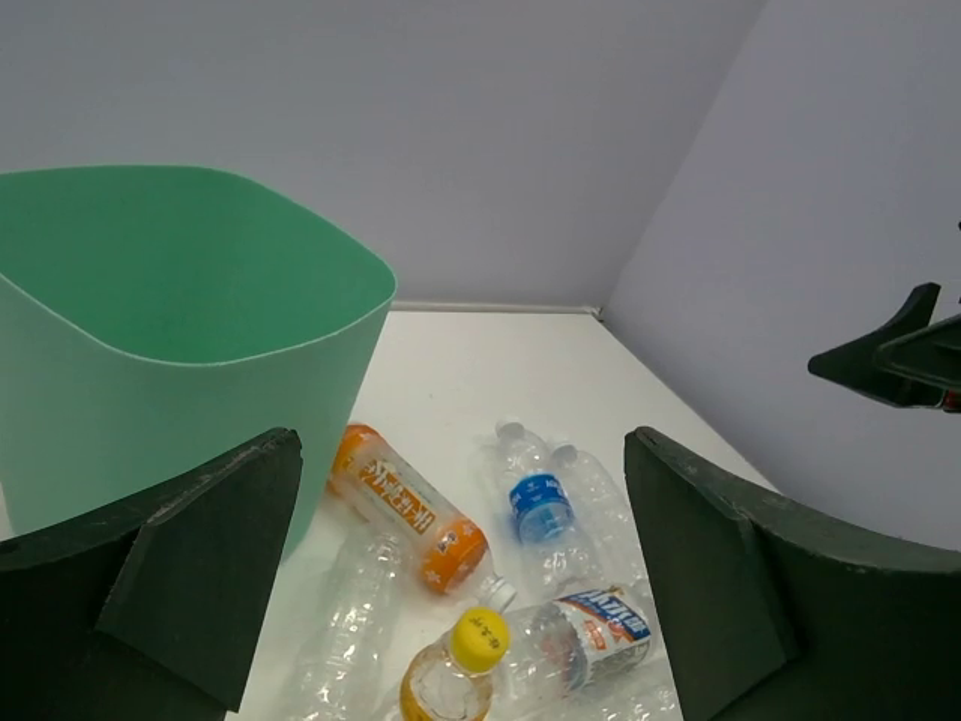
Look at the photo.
Would pulling the labelled bottle at [335, 675] to the left bring it closer to the centre of the photo?
1: yes
2: no
2
Would a small pan to the left move the mint-green bin at [185, 314] closer to the edge of the picture?
1: yes
2: no
2
